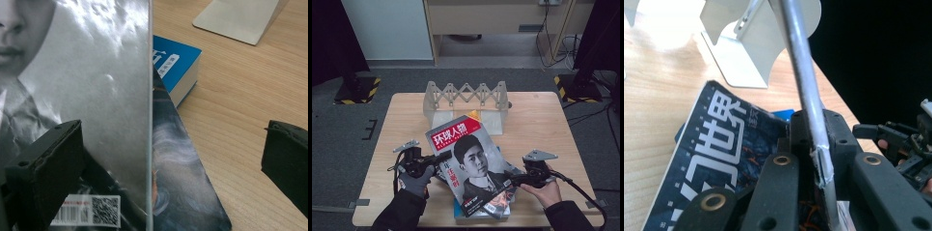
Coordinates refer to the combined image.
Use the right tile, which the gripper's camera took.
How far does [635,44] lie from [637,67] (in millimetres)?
40

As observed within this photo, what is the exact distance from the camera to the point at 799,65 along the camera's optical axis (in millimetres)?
66

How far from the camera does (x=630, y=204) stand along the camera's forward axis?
0.582ft

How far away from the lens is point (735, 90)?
0.342 m

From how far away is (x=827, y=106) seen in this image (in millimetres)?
513

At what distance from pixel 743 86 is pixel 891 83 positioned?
1047 millimetres

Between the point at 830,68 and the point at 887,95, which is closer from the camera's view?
the point at 887,95

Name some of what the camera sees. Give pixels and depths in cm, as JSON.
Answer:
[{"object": "dark blue magazine", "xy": [715, 159], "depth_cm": 18.3}]

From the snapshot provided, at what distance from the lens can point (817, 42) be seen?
4.970 feet

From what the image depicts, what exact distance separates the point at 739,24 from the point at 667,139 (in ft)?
0.943

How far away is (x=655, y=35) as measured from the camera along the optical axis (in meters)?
0.311

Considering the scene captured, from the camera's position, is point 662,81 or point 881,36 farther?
point 881,36

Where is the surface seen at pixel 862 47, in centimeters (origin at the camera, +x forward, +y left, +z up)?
(126.2, -52.5, 42.4)

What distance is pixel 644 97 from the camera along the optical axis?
0.243 meters

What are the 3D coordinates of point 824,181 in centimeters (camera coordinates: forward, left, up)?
(7.1, -1.6, -2.3)

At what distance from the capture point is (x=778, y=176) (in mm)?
66

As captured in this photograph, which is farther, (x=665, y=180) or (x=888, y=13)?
(x=888, y=13)

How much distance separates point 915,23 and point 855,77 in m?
0.421
